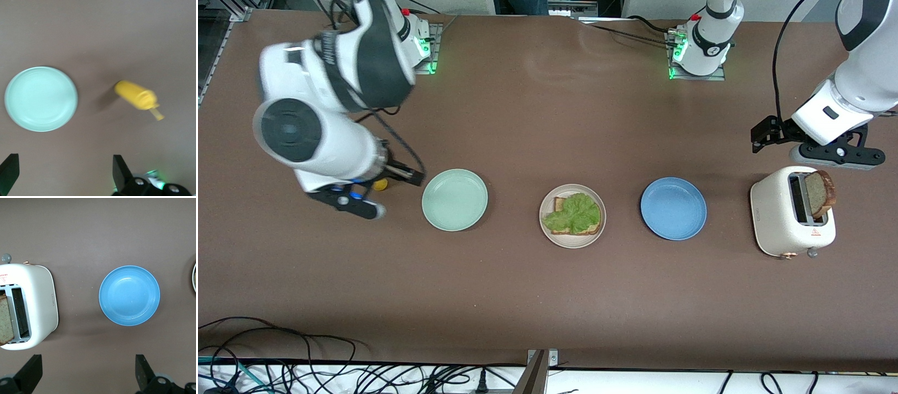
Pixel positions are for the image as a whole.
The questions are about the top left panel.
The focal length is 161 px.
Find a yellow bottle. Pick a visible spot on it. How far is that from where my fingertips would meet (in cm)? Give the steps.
Where the fingertips would meet: pixel (67, 158), depth ~ 16.4 cm
Yellow bottle: pixel (137, 97), depth ~ 39.1 cm
Ahead = object depth - fingertip depth = 39.1 - 16.4 = 22.7 cm
Right of the fingertips ~ 15.7 cm
Down from the fingertips ~ -6.5 cm
Total distance = sqrt(ahead**2 + right**2 + down**2) = sqrt(22.7**2 + 15.7**2 + (-6.5)**2) = 28.4 cm
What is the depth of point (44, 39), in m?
0.432
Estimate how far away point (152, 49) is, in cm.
49.6
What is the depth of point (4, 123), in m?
0.490
